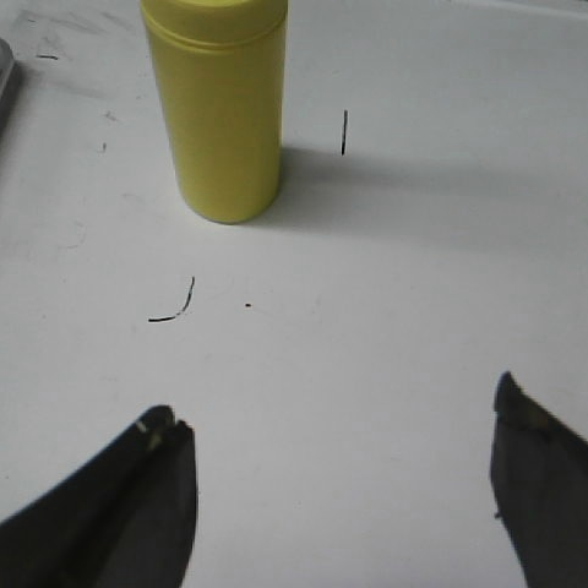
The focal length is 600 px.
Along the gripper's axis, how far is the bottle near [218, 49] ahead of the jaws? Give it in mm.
172 mm.
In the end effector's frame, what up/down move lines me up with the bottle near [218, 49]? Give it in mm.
Up by 72 mm.
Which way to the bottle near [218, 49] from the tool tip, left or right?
Left.
